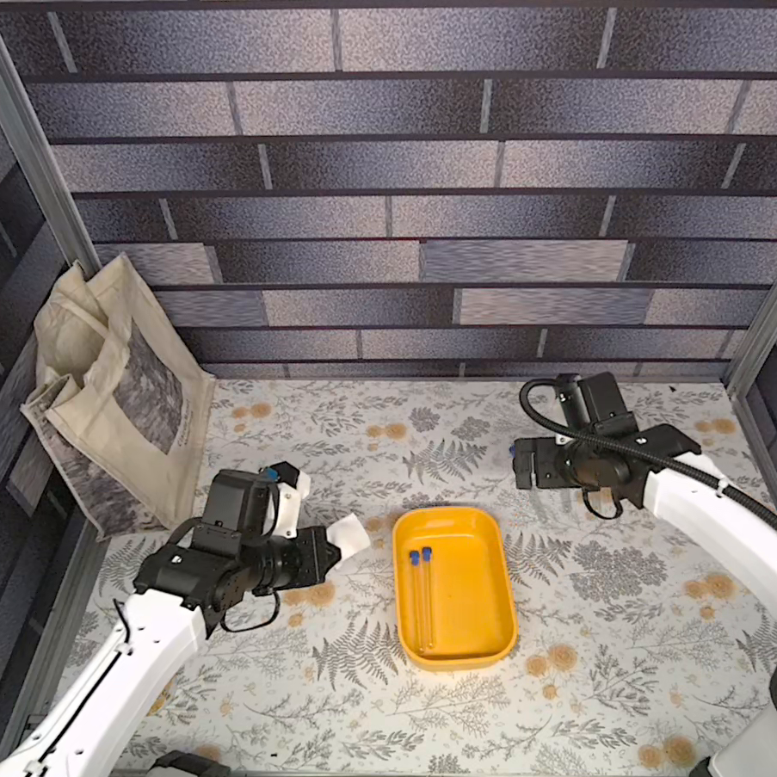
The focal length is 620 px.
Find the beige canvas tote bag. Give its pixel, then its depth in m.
(120, 403), 0.922 m
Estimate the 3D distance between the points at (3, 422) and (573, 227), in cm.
90.9
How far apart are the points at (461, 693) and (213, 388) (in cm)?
74.2
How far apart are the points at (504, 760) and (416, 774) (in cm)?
11.6
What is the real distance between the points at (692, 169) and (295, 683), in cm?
96.3
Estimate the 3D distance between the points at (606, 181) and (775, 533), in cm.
66.2
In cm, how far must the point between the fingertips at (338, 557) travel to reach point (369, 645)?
18.0
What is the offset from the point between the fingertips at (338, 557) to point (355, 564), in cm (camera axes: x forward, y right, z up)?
18.0, 0.7, -4.5
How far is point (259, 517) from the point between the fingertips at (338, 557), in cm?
18.8
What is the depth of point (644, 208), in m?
1.006
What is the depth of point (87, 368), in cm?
85.3
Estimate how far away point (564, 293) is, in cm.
112.8
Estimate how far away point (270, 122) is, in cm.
89.3
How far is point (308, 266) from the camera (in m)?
1.082
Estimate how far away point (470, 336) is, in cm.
120.4
